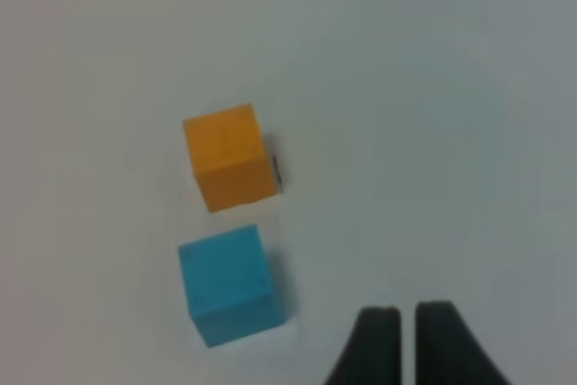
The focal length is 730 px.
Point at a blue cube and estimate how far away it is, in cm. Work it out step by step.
Location: (229, 282)
Endpoints: (213, 236), (245, 335)
Apparent span = √((245 - 213)² + (335 - 236)²) = 104 px
Real span ≈ 5.2 cm
Distance = focal length × real span / apparent span = 730 × 5.2 / 104 = 36.5 cm
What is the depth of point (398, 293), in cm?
39.0
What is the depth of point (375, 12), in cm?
52.9
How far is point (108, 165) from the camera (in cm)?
45.3
